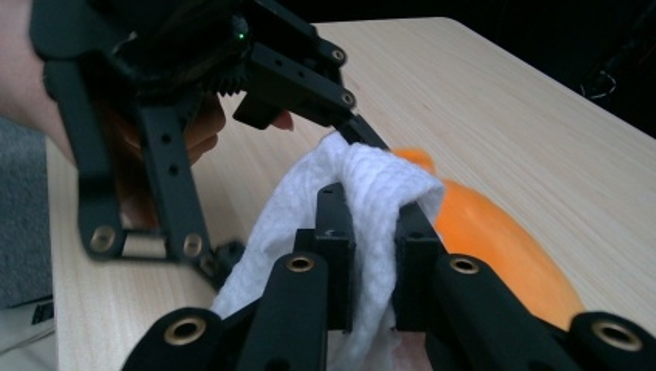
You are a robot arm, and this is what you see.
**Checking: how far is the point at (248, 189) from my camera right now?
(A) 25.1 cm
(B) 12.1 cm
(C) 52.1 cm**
A

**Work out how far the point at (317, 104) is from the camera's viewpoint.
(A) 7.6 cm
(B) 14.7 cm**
B

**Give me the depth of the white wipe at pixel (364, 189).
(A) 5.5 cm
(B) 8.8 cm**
B

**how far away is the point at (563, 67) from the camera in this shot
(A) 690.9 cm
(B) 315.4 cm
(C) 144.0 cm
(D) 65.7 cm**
C

